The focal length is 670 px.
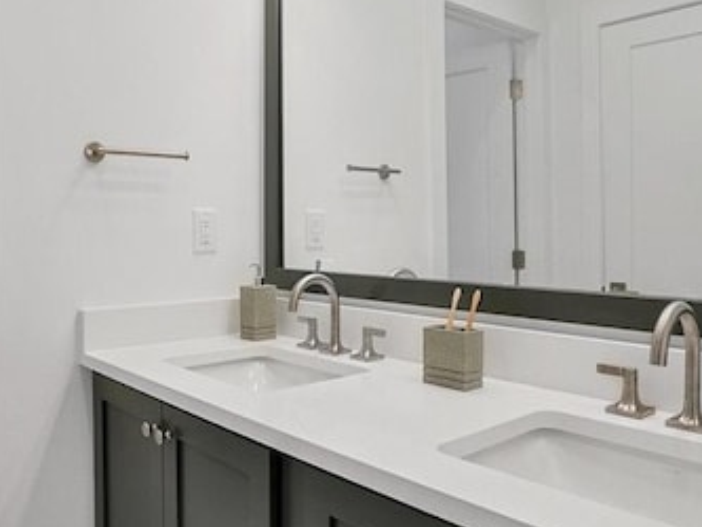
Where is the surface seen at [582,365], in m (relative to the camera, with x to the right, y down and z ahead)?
(0.43, 0.19, 1.26)

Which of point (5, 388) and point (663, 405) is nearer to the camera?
point (663, 405)

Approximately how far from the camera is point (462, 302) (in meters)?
1.51

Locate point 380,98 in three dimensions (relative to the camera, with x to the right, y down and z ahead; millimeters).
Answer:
(78, -443, 1789)

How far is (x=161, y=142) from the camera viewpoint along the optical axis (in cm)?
180

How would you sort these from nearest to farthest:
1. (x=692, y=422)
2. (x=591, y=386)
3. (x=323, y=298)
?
(x=692, y=422) → (x=591, y=386) → (x=323, y=298)

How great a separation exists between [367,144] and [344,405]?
863 mm

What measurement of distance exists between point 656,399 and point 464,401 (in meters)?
0.32

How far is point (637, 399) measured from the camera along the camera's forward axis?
1137 millimetres

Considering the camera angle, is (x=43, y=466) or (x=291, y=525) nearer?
(x=291, y=525)

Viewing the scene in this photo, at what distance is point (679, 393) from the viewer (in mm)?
1137

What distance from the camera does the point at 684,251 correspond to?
3.93 feet

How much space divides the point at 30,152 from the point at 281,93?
2.36 ft

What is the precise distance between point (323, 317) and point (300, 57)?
76 cm

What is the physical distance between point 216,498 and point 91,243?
78 cm

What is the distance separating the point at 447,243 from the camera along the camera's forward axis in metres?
1.59

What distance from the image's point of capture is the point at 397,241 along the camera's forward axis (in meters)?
1.73

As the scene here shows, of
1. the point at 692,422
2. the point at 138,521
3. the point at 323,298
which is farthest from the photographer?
the point at 323,298

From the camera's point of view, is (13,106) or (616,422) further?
(13,106)

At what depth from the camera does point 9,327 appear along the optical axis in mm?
1565

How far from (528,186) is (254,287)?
80 cm

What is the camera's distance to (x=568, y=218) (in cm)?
136

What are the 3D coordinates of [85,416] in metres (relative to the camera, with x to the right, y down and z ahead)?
(-0.68, 0.39, 1.70)
